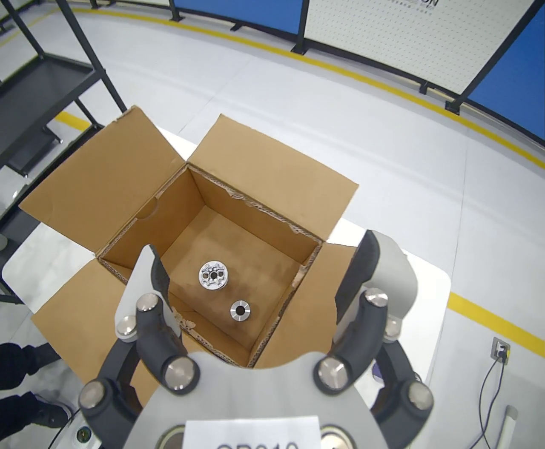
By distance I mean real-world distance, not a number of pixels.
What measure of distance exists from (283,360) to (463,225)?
1614mm

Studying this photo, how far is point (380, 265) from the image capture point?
8.0 centimetres

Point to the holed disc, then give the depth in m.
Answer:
(211,276), 0.415 m

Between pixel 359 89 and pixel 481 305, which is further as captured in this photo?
pixel 359 89

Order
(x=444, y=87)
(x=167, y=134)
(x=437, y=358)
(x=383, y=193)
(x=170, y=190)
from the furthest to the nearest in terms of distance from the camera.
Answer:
(x=444, y=87), (x=383, y=193), (x=437, y=358), (x=167, y=134), (x=170, y=190)

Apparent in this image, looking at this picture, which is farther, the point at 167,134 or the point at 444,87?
the point at 444,87

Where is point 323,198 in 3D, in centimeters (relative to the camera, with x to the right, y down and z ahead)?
(9.9, -4.5, 35.1)

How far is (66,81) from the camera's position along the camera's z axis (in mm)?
581

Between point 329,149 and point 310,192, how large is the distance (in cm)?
127.1

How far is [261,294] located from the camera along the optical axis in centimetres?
45.1

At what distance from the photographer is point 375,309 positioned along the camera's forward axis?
0.227 feet

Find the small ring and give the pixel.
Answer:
(240,311)

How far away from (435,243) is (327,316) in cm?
130.6

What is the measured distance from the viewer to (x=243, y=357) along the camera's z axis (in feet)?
1.110

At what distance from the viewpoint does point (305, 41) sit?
1860mm

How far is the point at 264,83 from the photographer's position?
67.10 inches

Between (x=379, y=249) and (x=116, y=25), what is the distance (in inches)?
134.07

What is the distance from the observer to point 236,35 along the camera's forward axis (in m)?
1.982

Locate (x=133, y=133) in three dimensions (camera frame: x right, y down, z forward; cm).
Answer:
(-20.9, -14.8, 32.1)
